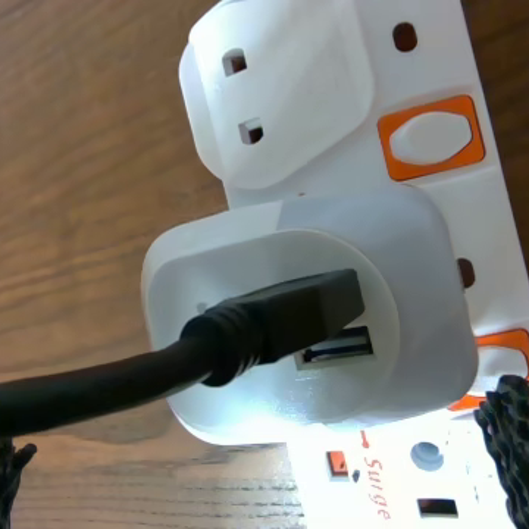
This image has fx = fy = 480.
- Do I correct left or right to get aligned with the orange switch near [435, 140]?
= right
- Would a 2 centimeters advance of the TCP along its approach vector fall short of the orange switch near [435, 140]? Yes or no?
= yes
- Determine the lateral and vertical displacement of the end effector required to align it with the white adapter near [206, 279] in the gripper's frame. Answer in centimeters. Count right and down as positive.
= [-0.5, -2.9]
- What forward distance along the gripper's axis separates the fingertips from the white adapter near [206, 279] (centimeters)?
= 1.2
